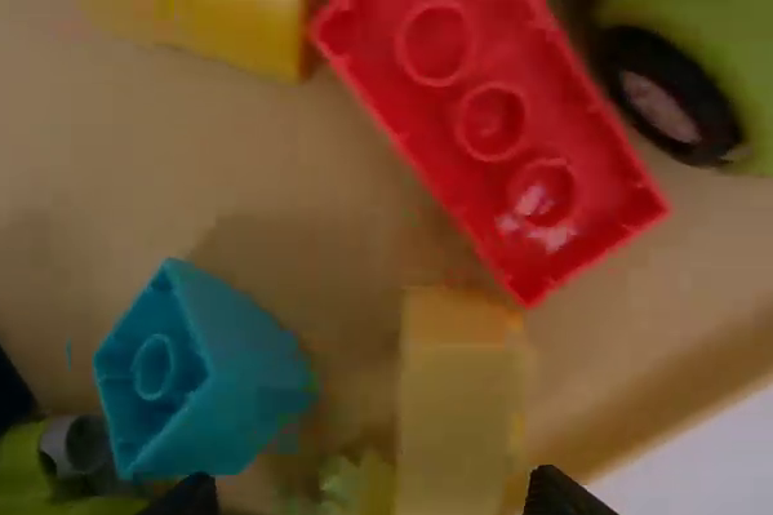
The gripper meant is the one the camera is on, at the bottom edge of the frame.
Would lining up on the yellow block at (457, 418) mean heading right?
Yep.
